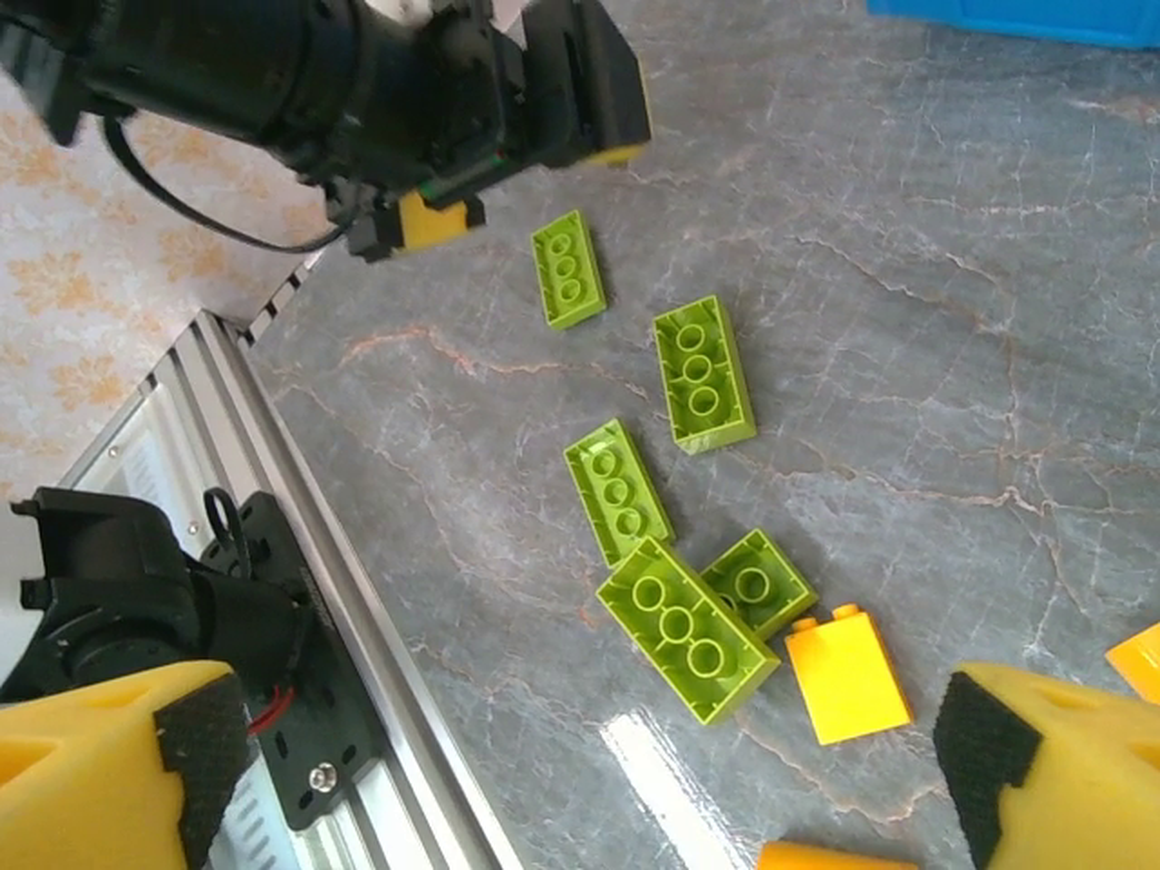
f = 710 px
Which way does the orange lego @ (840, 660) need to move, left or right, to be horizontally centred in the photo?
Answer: Left
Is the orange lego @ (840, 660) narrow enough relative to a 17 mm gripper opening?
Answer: No
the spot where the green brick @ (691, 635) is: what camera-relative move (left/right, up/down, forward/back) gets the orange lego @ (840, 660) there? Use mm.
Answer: Left by 53 mm, up by 9 mm and forward by 2 mm
